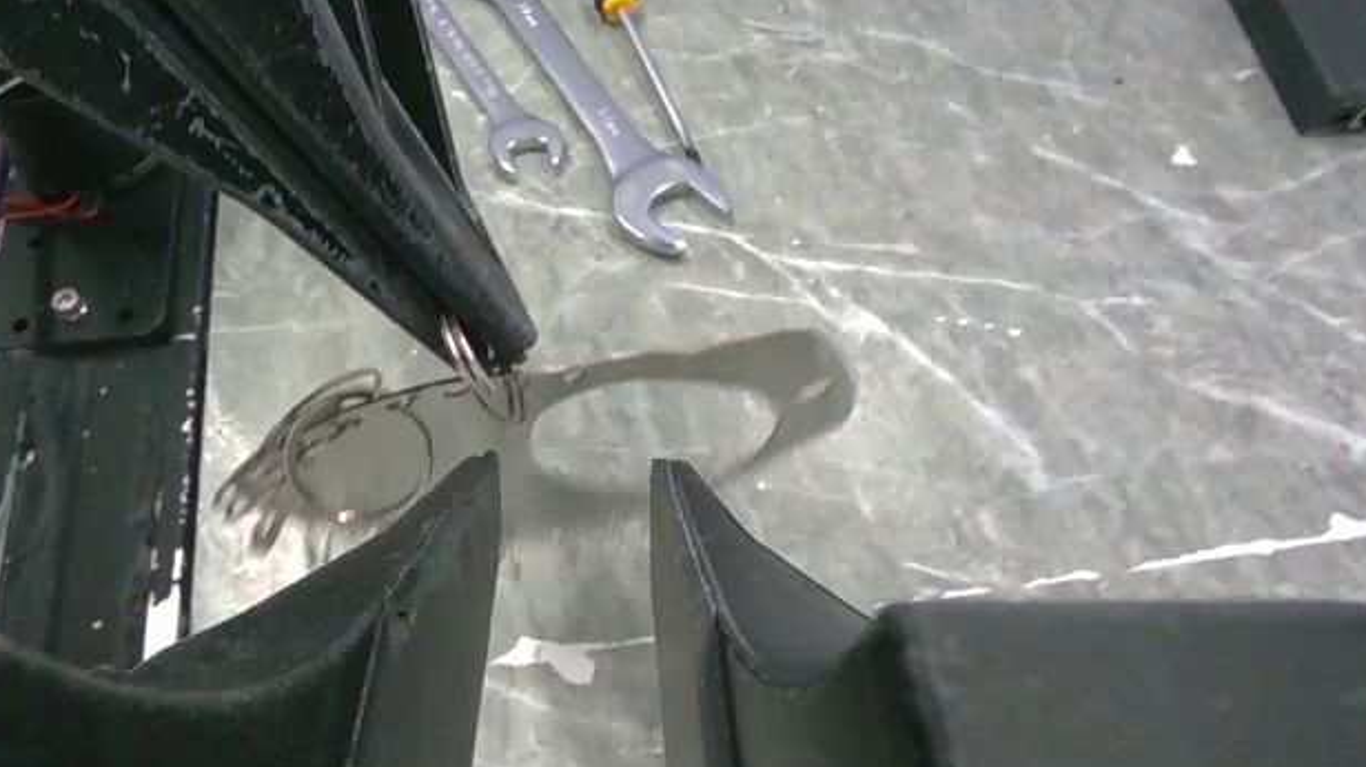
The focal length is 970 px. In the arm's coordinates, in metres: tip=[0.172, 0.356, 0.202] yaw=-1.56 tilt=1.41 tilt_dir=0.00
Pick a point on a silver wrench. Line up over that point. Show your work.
Silver wrench: pixel (655, 174)
Where the gripper would land: (584, 720)
Offset right in the picture ≈ 0.027 m
Offset up in the picture ≈ 0.222 m
Picture right, in the arm's axes = (cos(yaw), sin(yaw)) = (cos(-1.56), sin(-1.56)) = (0.011, -1.000)
Picture up, in the arm's axes = (-sin(yaw), cos(yaw)) = (1.000, 0.011)
Move = offset right × picture right + offset up × picture up = 0.027 × (0.011, -1.000) + 0.222 × (1.000, 0.011) = (0.222, -0.025) m
Target = tip + move = (0.172, 0.356) + (0.222, -0.025) = (0.394, 0.331) m
Distance to move = √(0.222² + (-0.025)²) = 0.223 m
Lined up before the move (within 0.02 m)? 0.223 ≥ 0.02, so no
